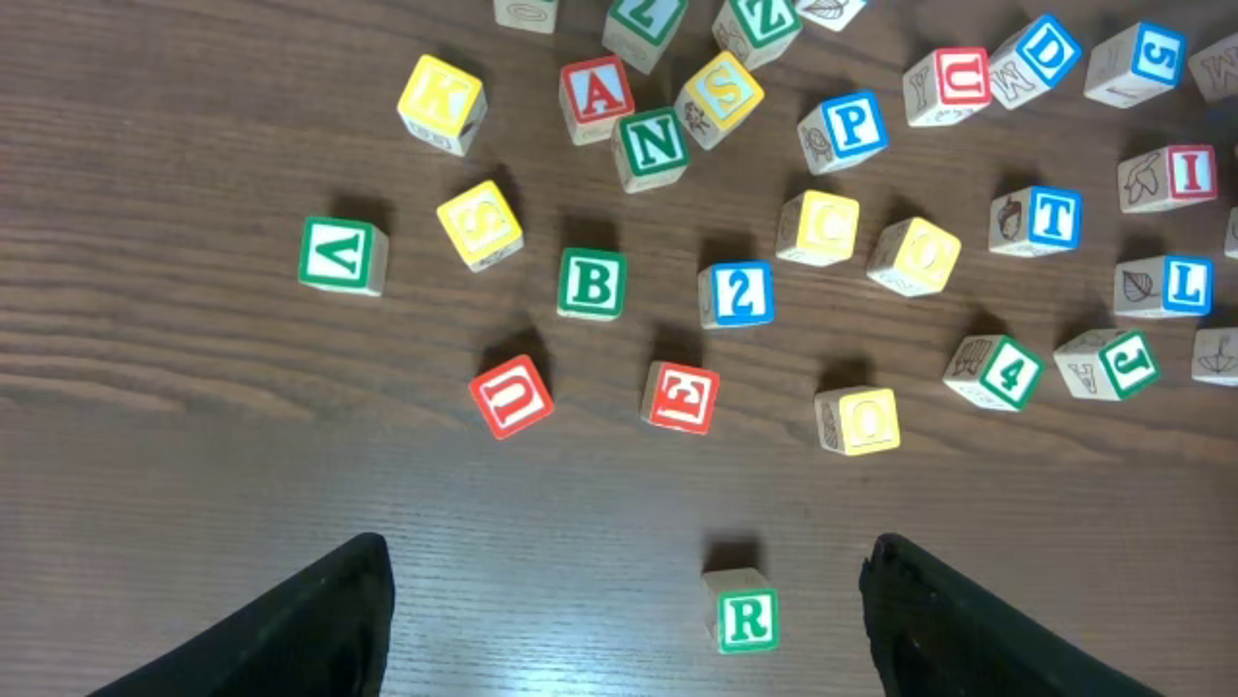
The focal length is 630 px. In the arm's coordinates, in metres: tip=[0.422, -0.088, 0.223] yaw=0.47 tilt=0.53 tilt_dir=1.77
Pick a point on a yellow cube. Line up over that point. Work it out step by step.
Yellow cube: at (478, 221)
Going straight down, the gripper lands at: (551, 437)
Gap right in the image ≈ -0.037 m
Gap up in the image ≈ 0.102 m
Image right, in the arm's axes = (cos(yaw), sin(yaw)) = (cos(0.47), sin(0.47)) = (0.892, 0.453)
Image up, in the arm's axes = (-sin(yaw), cos(yaw)) = (-0.453, 0.892)
Move = gap right * image right + gap up * image up = -0.037 * (0.892, 0.453) + 0.102 * (-0.453, 0.892) = (-0.079, 0.074) m
Goal = tip + move = (0.422, -0.088) + (-0.079, 0.074) = (0.343, -0.014) m
Length of the move = sqrt((-0.079)^2 + 0.074^2) = 0.108 m
Lined up before moving (within 0.02 m)? 0.108 >= 0.02, so no
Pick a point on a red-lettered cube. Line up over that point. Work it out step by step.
Red-lettered cube: at (509, 390)
Going straight down, the gripper lands at: (551, 437)
Gap right in the image ≈ -0.021 m
Gap up in the image ≈ 0.024 m
Image right, in the arm's axes = (cos(yaw), sin(yaw)) = (cos(0.47), sin(0.47)) = (0.892, 0.453)
Image up, in the arm's axes = (-sin(yaw), cos(yaw)) = (-0.453, 0.892)
Move = gap right * image right + gap up * image up = -0.021 * (0.892, 0.453) + 0.024 * (-0.453, 0.892) = (-0.030, 0.012) m
Goal = tip + move = (0.422, -0.088) + (-0.030, 0.012) = (0.392, -0.076) m
Length of the move = sqrt((-0.030)^2 + 0.012^2) = 0.032 m
Lined up before moving (within 0.02 m)? 0.032 >= 0.02, so no
